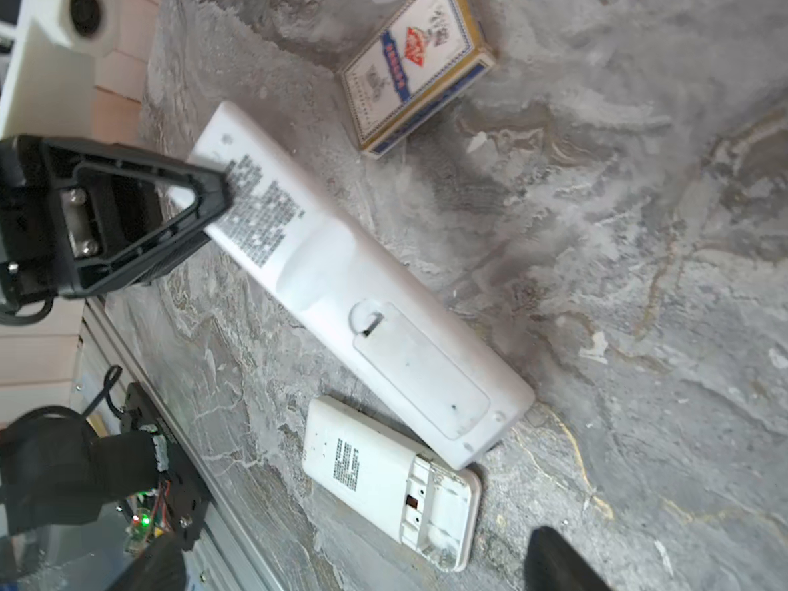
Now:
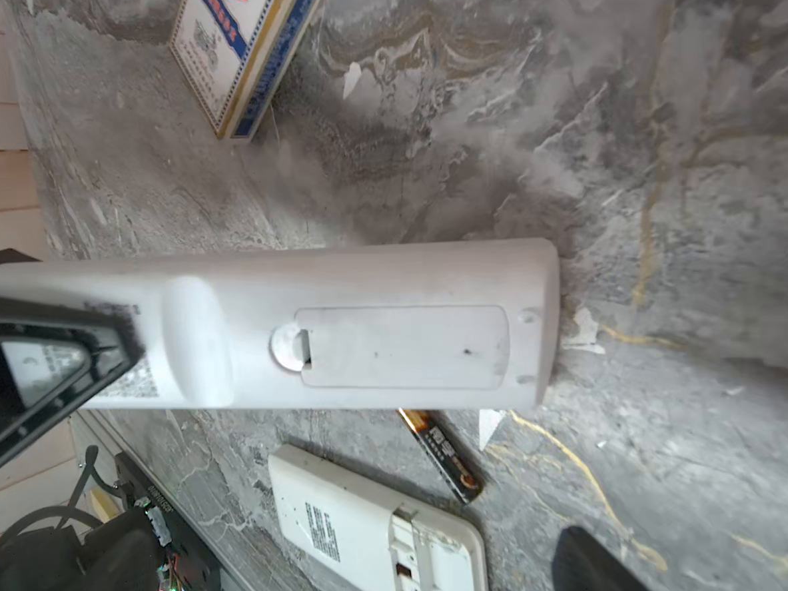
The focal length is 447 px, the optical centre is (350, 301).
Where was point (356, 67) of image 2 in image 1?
[483, 135]
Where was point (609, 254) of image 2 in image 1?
[626, 300]
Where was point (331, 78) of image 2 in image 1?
[461, 136]
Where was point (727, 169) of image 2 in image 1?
[707, 266]
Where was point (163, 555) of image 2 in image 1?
[156, 480]
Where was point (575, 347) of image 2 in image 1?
[588, 356]
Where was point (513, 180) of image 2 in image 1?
[575, 239]
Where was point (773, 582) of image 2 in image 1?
[679, 530]
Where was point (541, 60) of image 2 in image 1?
[613, 171]
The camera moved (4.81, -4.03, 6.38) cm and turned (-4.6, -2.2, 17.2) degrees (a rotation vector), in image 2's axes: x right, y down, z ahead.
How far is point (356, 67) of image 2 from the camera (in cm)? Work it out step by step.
Match in image 1: (483, 135)
Lens distortion: small, but non-square pixels can throw off triangulation
Depth by eye ≈ 16.9 cm
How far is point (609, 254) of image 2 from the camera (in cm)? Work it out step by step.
Match in image 1: (626, 300)
Lens distortion: small
Corrected for the turn = (626, 300) rotated by (4.6, 2.2, -17.2) degrees = (635, 177)
Parallax in y = 177 - 254 = -77 px
Pixels from centre = 177 - 301 = -124 px
Depth = (focal length * move down - pixels from centre * move ahead) / parallax = (447 * (-4.03) - (-124) * 6.38) / (-77) = (-1801.41 - (-791.12)) / (-77) = -1010.29 / (-77) = 13.1 cm
